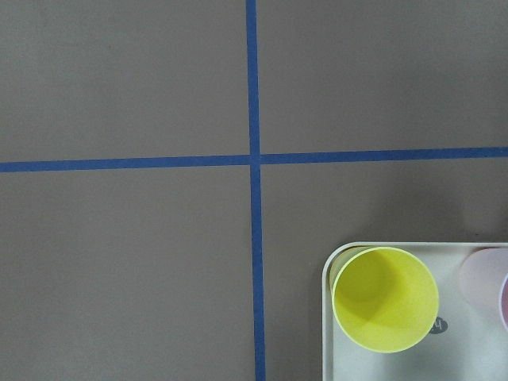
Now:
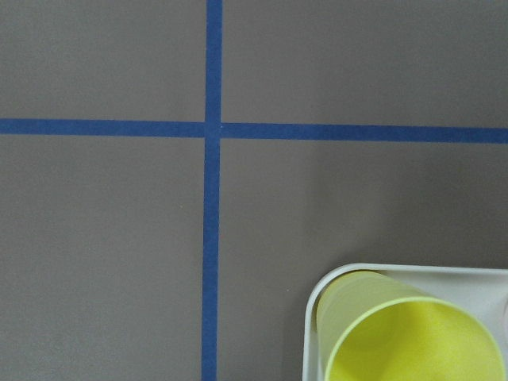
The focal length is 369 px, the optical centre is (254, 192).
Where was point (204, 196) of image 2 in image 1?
[251, 203]
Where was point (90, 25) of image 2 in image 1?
[174, 98]
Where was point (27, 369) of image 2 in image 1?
[138, 324]
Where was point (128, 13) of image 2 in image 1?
[198, 89]
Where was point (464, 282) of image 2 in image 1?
[430, 252]
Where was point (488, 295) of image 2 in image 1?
[448, 261]
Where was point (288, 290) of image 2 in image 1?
[310, 263]
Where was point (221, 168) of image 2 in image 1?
[261, 184]
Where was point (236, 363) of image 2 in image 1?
[277, 315]
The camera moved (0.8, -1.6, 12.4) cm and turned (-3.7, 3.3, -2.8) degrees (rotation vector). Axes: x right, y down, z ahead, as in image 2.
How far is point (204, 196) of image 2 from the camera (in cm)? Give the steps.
In image 1: (251, 203)
Lens distortion: small
Corrected for the turn = (251, 203) rotated by (3.7, -3.3, 2.8) degrees = (230, 178)
Disparity in x = 230 - 204 = 26 px
Pixels from centre = 230 - 254 = -24 px
Depth = (focal length × move right - pixels from centre × move ahead) / disparity = (369 × 0.8 - (-24) × 12.4) / 26 = (295.2 - (-297.6)) / 26 = 592.8 / 26 = 22.8 cm
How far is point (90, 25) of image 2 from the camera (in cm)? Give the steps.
In image 1: (174, 98)
Lens distortion: small
Corrected for the turn = (174, 98) rotated by (3.7, -3.3, 2.8) degrees = (155, 66)
Disparity in x = 155 - 90 = 65 px
Pixels from centre = 155 - 254 = -99 px
Depth = (focal length × move right - pixels from centre × move ahead) / disparity = (369 × 0.8 - (-99) × 12.4) / 65 = (295.2 - (-1227.6)) / 65 = 1522.8 / 65 = 23.4 cm
